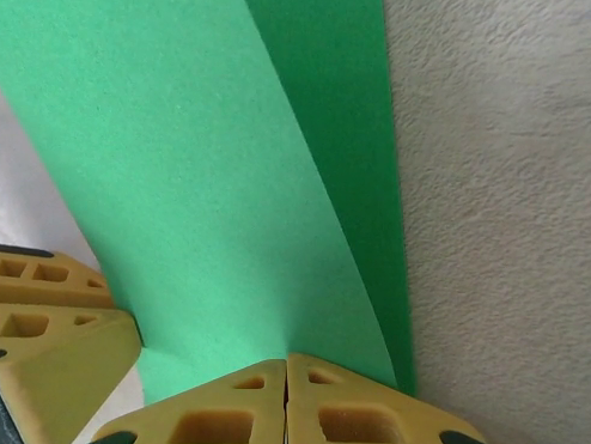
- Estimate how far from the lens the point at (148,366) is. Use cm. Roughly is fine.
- 15 centimetres.
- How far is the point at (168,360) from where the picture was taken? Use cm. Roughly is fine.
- 14 centimetres.
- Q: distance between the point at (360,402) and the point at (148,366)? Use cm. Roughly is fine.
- 10 centimetres.
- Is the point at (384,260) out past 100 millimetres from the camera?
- No.
